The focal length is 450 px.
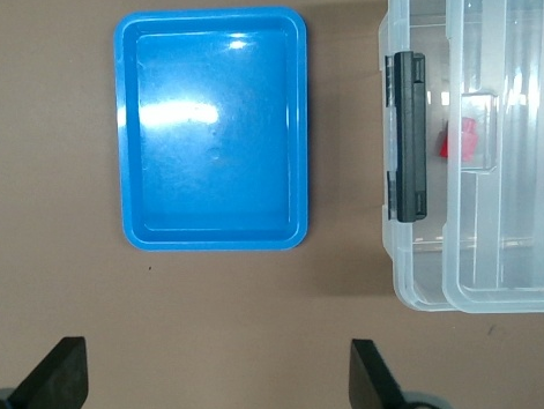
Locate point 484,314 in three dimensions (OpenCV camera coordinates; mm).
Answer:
(320, 166, 694)

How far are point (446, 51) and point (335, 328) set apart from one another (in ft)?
1.420

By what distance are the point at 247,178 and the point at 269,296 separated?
18.2 cm

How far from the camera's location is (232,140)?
2.126ft

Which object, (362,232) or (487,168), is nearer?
(487,168)

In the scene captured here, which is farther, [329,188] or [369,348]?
[329,188]

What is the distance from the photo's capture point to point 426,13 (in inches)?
24.42

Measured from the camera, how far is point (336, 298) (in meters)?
0.685

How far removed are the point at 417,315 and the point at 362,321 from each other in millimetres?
84

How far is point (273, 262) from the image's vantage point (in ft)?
2.217

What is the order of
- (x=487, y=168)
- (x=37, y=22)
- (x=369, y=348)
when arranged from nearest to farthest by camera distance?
(x=369, y=348), (x=487, y=168), (x=37, y=22)

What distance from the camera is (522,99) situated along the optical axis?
18.68 inches

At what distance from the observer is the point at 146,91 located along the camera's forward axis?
2.086ft

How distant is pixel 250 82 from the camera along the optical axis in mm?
637

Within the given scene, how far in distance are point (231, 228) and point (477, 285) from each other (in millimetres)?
334

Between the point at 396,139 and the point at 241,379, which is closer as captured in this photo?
the point at 396,139

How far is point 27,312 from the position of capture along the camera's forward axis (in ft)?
2.238

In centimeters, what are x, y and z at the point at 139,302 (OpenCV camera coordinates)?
(-20.5, 15.1, 68.2)

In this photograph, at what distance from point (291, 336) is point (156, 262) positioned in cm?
23.6

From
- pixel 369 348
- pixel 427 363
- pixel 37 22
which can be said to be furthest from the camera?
pixel 427 363

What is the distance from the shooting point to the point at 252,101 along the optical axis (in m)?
0.640

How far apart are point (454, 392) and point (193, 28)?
0.671 meters

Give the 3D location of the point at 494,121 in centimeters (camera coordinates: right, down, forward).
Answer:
(23.1, -8.6, 47.6)
